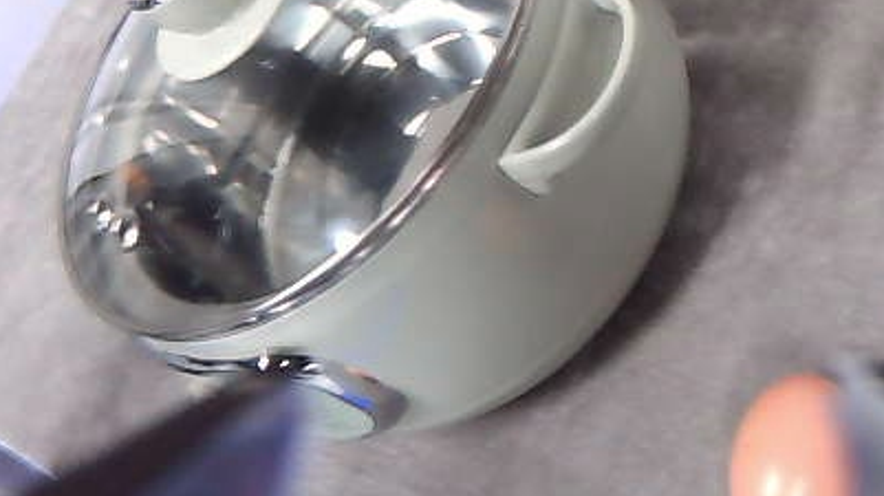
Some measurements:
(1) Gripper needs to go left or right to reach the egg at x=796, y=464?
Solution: right
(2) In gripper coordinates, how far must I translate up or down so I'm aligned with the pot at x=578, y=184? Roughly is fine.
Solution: 5cm down
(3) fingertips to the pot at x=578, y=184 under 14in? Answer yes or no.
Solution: yes
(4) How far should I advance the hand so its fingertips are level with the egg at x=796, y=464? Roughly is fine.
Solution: 14cm
